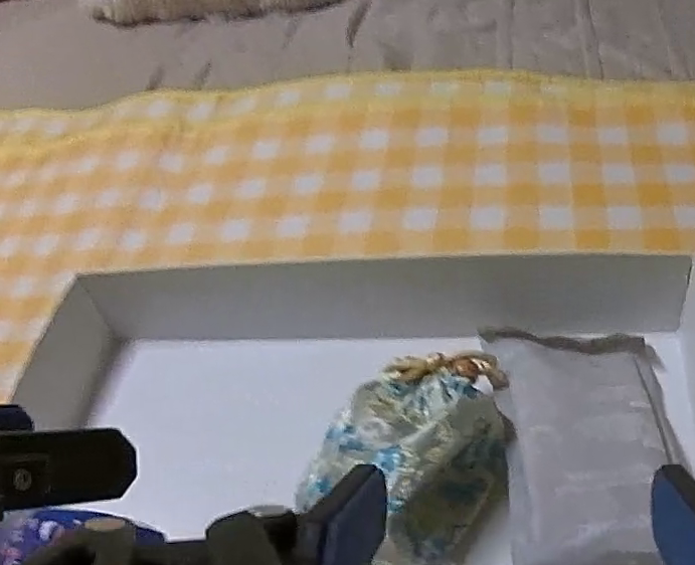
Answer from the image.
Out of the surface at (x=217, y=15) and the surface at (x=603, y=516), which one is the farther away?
the surface at (x=217, y=15)
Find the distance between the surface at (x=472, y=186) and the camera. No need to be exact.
~444 mm
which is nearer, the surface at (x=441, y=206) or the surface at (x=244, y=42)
the surface at (x=441, y=206)
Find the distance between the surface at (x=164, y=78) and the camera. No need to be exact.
~642 mm
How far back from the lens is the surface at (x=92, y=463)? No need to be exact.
~169 mm
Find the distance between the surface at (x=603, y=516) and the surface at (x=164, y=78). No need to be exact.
~541 mm
